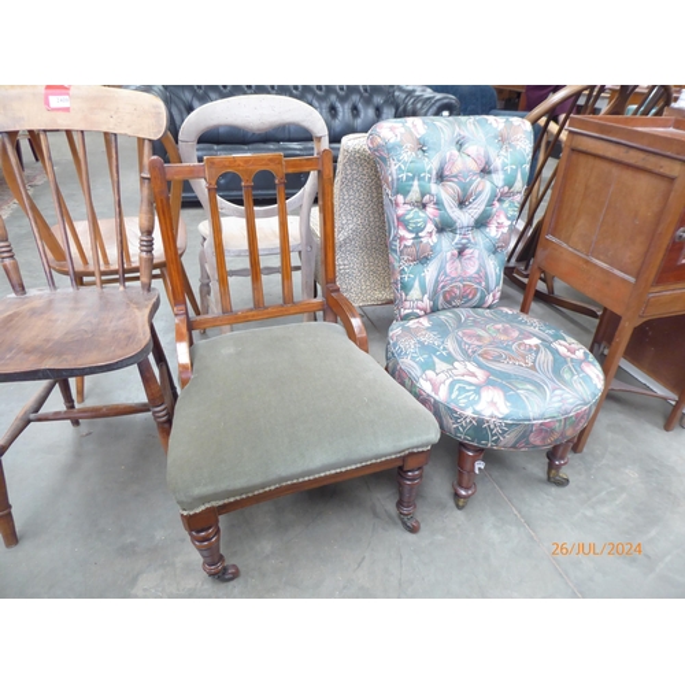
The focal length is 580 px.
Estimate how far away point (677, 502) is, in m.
1.37
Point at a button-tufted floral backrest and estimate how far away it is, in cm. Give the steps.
Pixel: (450, 206)
Edge pixels: (436, 310), (461, 117)
Size in pixels = √((461 - 436)² + (310 - 117)²) = 195 px
Physical size ≈ 44.7 cm
Depth = focal length · physical size / size in pixels = 580 · 44.7 / 195 = 133.0 cm
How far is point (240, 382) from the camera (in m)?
1.11
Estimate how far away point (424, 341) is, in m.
1.29
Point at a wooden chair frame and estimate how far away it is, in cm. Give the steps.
Pixel: (262, 310)
Edge pixels: (237, 573), (241, 158)
Size in pixels = √((241 - 237)² + (573 - 158)²) = 415 px
Physical size ≈ 85.8 cm
Depth = focal length · physical size / size in pixels = 580 · 85.8 / 415 = 119.9 cm
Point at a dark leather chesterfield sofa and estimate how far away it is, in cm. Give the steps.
Pixel: (292, 137)
Edge pixels: (158, 145), (459, 104)
Size in pixels = √((459 - 158)² + (145 - 104)²) = 304 px
Physical size ≈ 163.1 cm
Depth = focal length · physical size / size in pixels = 580 · 163.1 / 304 = 311.2 cm
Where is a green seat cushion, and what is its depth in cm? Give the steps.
Pixel: (285, 413)
Edge pixels: (173, 434), (408, 393)
Size in pixels = √((408 - 173)² + (434 - 393)²) = 239 px
Physical size ≈ 43.3 cm
Depth = focal length · physical size / size in pixels = 580 · 43.3 / 239 = 105.1 cm
